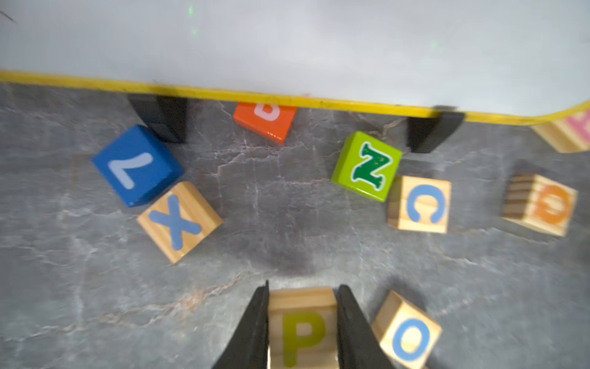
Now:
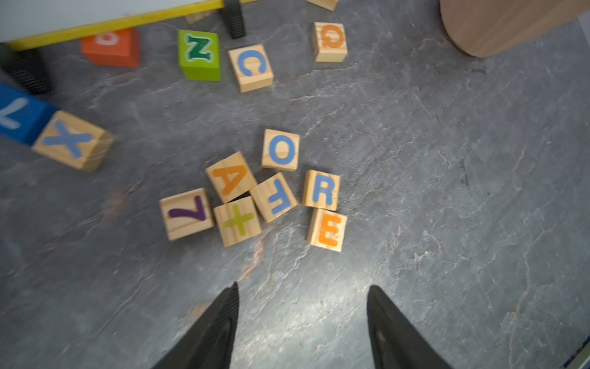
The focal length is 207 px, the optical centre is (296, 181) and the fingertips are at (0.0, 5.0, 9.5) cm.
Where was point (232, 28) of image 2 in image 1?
[421, 143]
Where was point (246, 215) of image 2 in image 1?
out of view
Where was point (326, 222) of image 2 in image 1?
out of view
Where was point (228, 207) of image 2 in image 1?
out of view
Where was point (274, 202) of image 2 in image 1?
out of view
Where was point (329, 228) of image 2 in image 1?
out of view
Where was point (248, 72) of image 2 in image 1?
[416, 215]
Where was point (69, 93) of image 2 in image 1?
[198, 149]
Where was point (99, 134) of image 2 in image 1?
[209, 229]
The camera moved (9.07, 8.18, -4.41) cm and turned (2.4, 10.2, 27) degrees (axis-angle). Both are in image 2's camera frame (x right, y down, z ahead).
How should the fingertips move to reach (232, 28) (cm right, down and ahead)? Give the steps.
In image 1: (421, 143)
Lens distortion: small
Without the rotation = (421, 143) rotated by (-2.4, -10.2, -27) degrees = (350, 114)
Parallax in x = 350 - 232 = 118 px
Pixels from centre = 350 - 296 = 54 px
Depth = (focal length × move right - pixels from centre × move ahead) / parallax = (207 × 9.07 - 54 × (-4.41)) / 118 = (1877.49 - (-238.14)) / 118 = 2115.63 / 118 = 17.9 cm
Right of the camera ≈ -5.5 cm
Down from the camera ≈ -12.4 cm
Offset = (right, down, depth) - fingertips = (-5.5, -12.4, 17.9) - (0.0, 5.0, 9.5) = (-5.5, -17.4, 8.4) cm
Is that point where the fingertips would close? no
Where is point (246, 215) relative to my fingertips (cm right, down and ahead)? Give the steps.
In image 1: out of view, so can't triangulate
Estimated depth ≈ 16.2 cm
Right of the camera ≈ -3.9 cm
Down from the camera ≈ 2.4 cm
Offset = (right, down, depth) - fingertips = (-3.9, 2.4, 16.2) - (0.0, 5.0, 9.5) = (-3.9, -2.6, 6.7) cm
Is that point where the fingertips would close? no
